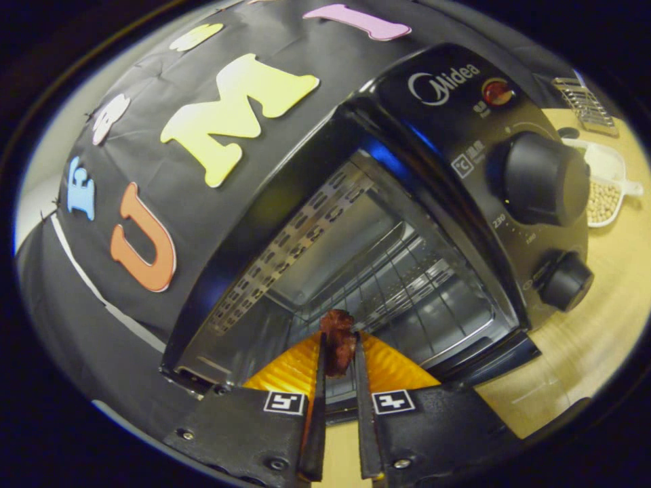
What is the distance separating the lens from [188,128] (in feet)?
1.262

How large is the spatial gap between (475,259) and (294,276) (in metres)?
0.272

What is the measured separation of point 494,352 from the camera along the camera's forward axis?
9.2cm

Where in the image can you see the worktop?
[614, 291]

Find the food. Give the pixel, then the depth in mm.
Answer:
[338, 344], 117 mm

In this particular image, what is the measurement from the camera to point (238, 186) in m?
0.425

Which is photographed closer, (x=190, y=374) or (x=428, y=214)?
(x=428, y=214)

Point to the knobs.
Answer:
(542, 179)

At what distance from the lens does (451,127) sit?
0.145 feet

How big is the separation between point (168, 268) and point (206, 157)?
1.132 ft

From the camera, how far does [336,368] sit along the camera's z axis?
0.107 metres

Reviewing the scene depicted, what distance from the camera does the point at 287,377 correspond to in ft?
0.258

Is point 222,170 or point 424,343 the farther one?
point 222,170

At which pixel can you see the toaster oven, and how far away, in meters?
[376,224], 0.285 meters

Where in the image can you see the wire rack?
[403,278]

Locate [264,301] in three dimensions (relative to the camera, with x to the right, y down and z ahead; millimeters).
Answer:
(-93, 99, 313)

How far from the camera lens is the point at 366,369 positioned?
87mm

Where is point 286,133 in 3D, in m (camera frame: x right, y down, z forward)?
(-0.084, -0.258, 0.386)

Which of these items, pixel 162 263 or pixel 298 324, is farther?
pixel 162 263

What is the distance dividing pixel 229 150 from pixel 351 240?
1.168ft

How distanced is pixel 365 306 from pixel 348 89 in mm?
462

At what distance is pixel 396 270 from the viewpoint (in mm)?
225
